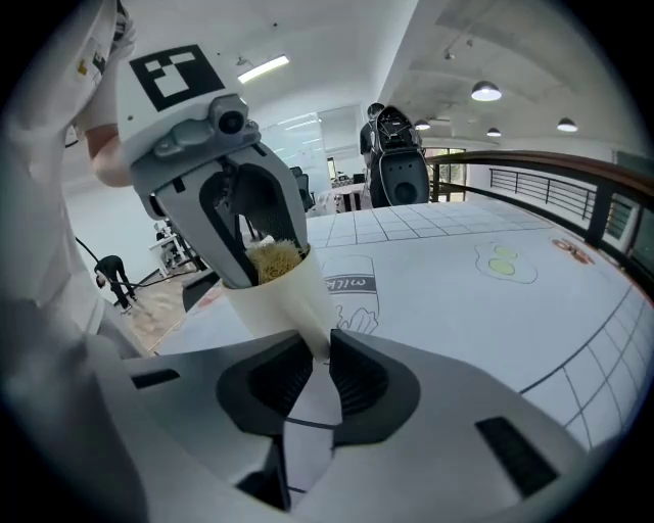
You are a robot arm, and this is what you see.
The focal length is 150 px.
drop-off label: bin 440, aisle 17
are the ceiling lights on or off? switched on
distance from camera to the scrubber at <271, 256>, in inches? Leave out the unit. 4.2
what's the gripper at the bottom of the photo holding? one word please cup
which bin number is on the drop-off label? the label says bin 440.
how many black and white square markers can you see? there's one black and white square marker.
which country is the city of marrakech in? morocco
